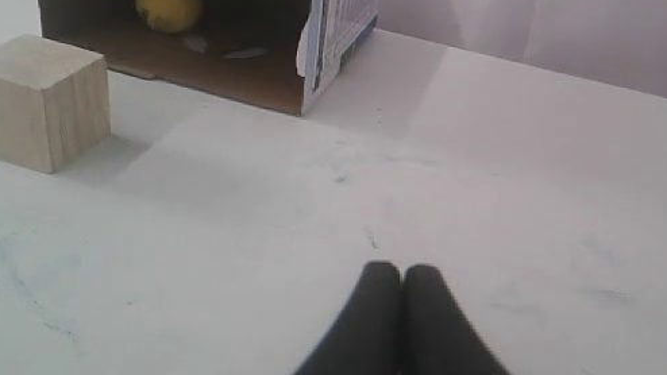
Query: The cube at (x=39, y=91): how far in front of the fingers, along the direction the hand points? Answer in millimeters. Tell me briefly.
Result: Approx. 283 mm.
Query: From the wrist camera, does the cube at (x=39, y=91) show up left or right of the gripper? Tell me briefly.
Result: Easy: left.
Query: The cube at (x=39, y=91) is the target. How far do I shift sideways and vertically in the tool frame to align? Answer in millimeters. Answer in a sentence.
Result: Shift 211 mm left and 45 mm down.
